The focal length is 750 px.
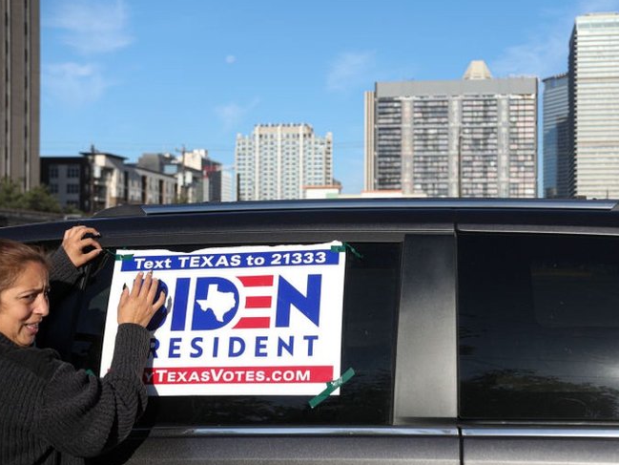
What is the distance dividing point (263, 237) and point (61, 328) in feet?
2.16

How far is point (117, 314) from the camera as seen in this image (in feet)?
6.84

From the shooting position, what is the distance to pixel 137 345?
1.92 m

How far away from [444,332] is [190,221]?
83 cm

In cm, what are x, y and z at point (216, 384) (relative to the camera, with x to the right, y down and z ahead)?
(-24, 40, 201)

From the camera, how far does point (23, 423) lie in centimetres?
178

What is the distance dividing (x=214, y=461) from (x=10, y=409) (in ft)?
1.63

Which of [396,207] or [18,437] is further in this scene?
[396,207]

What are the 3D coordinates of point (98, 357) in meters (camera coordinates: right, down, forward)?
(-0.59, 0.35, 2.15)

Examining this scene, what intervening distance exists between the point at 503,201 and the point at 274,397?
92 centimetres

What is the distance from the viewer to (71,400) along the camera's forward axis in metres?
1.75

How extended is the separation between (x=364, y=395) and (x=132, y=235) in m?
0.84

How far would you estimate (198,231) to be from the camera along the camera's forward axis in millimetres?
2200

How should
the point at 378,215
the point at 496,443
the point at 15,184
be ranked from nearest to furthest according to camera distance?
the point at 496,443 → the point at 378,215 → the point at 15,184

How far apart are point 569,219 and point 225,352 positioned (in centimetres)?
100

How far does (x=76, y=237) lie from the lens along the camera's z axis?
7.31 ft

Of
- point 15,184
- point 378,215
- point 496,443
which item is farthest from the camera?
point 15,184

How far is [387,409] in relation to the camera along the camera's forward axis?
1888mm

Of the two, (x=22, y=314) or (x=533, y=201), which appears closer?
(x=22, y=314)

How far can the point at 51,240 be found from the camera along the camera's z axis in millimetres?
2386

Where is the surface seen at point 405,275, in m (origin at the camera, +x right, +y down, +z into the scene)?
(0.25, 0.11, 1.97)

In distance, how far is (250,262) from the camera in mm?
2110

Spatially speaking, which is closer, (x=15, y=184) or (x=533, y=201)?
(x=533, y=201)
